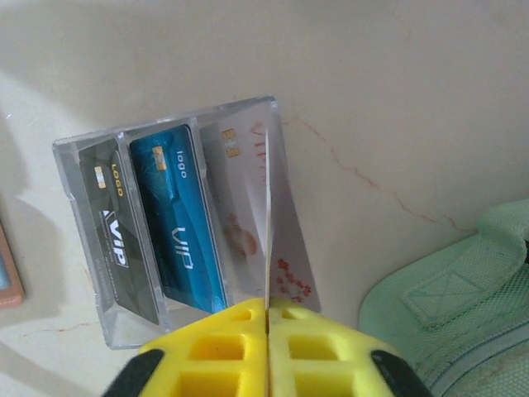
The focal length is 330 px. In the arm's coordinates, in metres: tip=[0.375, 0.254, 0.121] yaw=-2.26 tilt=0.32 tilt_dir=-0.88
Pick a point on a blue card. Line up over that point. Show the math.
Blue card: at (178, 232)
Where the gripper would land: (259, 254)
Gap right in the image ≈ -0.038 m
Gap up in the image ≈ 0.008 m
Image right, in the arm's axes = (cos(yaw), sin(yaw)) = (cos(-2.26), sin(-2.26)) = (-0.636, -0.772)
Image up, in the arm's axes = (-sin(yaw), cos(yaw)) = (0.772, -0.636)
Move = gap right × image right + gap up × image up = -0.038 × (-0.636, -0.772) + 0.008 × (0.772, -0.636) = (0.030, 0.024) m
Target = tip + move = (0.375, 0.254) + (0.030, 0.024) = (0.405, 0.278) m
Length of the move = √(0.030² + 0.024²) = 0.038 m
Lined up to begin with (within 0.02 m)? 0.038 ≥ 0.02, so no
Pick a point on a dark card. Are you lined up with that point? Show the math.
Dark card: at (112, 241)
Where the gripper would land: (259, 254)
Gap right in the image ≈ -0.076 m
Gap up in the image ≈ 0.000 m
Image right, in the arm's axes = (cos(yaw), sin(yaw)) = (cos(-2.26), sin(-2.26)) = (-0.636, -0.772)
Image up, in the arm's axes = (-sin(yaw), cos(yaw)) = (0.772, -0.636)
Move = gap right × image right + gap up × image up = -0.076 × (-0.636, -0.772) + 0.000 × (0.772, -0.636) = (0.048, 0.059) m
Target = tip + move = (0.375, 0.254) + (0.048, 0.059) = (0.423, 0.313) m
Length of the move = √(0.048² + 0.059²) = 0.076 m
Lined up (within 0.02 m)? 0.076 ≥ 0.02, so no
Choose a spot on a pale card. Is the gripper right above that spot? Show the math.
Pale card: at (235, 216)
Where the gripper would land: (259, 254)
Gap right in the image ≈ -0.010 m
Gap up in the image ≈ 0.017 m
Image right, in the arm's axes = (cos(yaw), sin(yaw)) = (cos(-2.26), sin(-2.26)) = (-0.636, -0.772)
Image up, in the arm's axes = (-sin(yaw), cos(yaw)) = (0.772, -0.636)
Move = gap right × image right + gap up × image up = -0.010 × (-0.636, -0.772) + 0.017 × (0.772, -0.636) = (0.019, -0.003) m
Target = tip + move = (0.375, 0.254) + (0.019, -0.003) = (0.394, 0.251) m
Length of the move = √(0.019² + (-0.003)²) = 0.019 m
Lined up (within 0.02 m)? 0.019 < 0.02, so yes
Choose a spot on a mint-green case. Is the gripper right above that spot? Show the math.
Mint-green case: at (446, 289)
Where the gripper would land: (259, 254)
Gap right in the image ≈ 0.092 m
Gap up in the image ≈ -0.021 m
Image right, in the arm's axes = (cos(yaw), sin(yaw)) = (cos(-2.26), sin(-2.26)) = (-0.636, -0.772)
Image up, in the arm's axes = (-sin(yaw), cos(yaw)) = (0.772, -0.636)
Move = gap right × image right + gap up × image up = 0.092 × (-0.636, -0.772) + (-0.021) × (0.772, -0.636) = (-0.075, -0.058) m
Target = tip + move = (0.375, 0.254) + (-0.075, -0.058) = (0.300, 0.196) m
Length of the move = √((-0.075)² + (-0.058)²) = 0.095 m
Lined up (within 0.02 m)? 0.095 ≥ 0.02, so no
